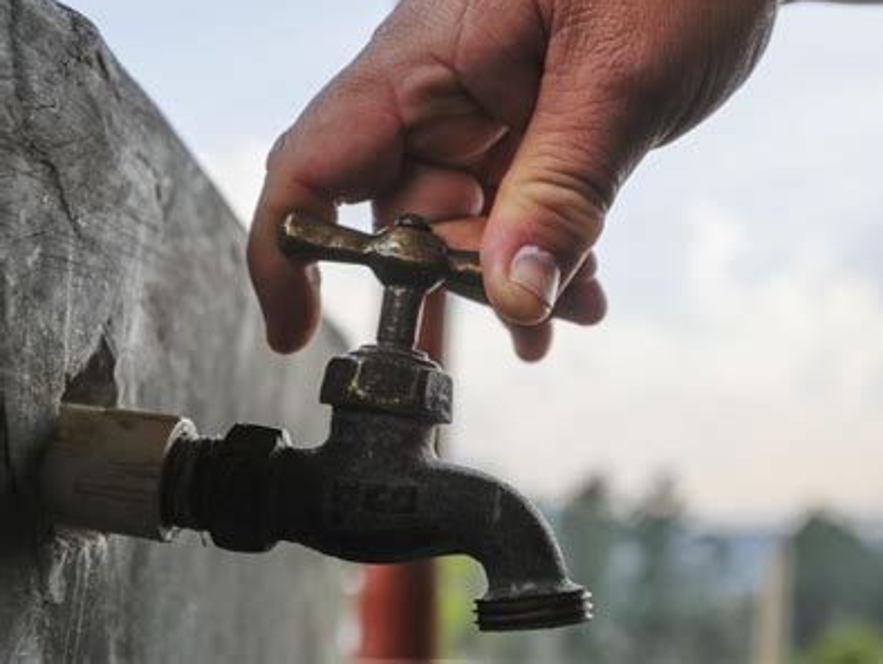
What's the distance to the point at 352,86 from the camera position? (in inches) A rough figure will do. Leave out the unit. 19
what depth is the hexagonal nut @ 388,384 at
(in inches) A rough figure will do. Leave out the unit. 16
Give the depth of the brass faucet relative to the camera. (in inches) A rough figure will do. Leave out the unit. 16
